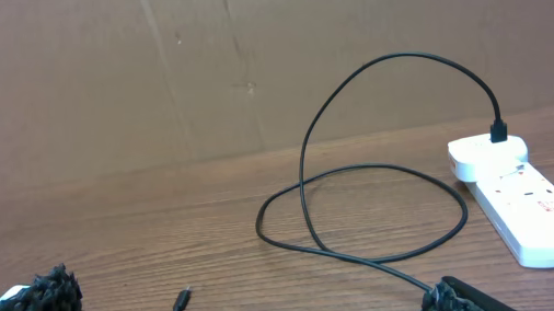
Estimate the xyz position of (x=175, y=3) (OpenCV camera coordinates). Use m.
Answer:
(-0.167, -0.249, 0.580)

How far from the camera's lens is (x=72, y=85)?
0.67 m

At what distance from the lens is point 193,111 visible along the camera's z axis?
0.65m

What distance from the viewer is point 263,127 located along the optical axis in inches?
25.35

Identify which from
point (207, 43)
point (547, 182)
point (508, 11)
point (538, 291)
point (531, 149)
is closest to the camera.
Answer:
point (538, 291)

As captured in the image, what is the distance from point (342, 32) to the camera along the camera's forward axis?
1.830 ft

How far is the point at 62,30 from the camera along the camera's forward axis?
629 millimetres

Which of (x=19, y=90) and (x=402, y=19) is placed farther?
(x=19, y=90)

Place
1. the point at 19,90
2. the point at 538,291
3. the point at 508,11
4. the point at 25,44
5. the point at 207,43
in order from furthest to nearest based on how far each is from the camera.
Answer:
the point at 19,90, the point at 25,44, the point at 207,43, the point at 508,11, the point at 538,291

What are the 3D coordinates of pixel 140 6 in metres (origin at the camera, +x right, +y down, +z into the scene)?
(-0.229, -0.251, 0.590)

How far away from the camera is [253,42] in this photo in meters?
0.59

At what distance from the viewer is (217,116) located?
25.59 inches

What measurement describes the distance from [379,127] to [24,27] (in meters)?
0.67

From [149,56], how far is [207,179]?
242 mm

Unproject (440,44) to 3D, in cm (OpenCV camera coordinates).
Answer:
(24.4, -16.6, 54.3)

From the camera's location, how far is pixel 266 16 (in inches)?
22.30

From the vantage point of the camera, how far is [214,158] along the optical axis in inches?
27.03

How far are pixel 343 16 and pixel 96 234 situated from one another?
50.1cm

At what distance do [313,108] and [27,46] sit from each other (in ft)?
1.81

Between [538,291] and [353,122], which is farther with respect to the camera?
[353,122]

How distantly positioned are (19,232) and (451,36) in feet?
2.56

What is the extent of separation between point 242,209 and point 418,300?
0.26 m
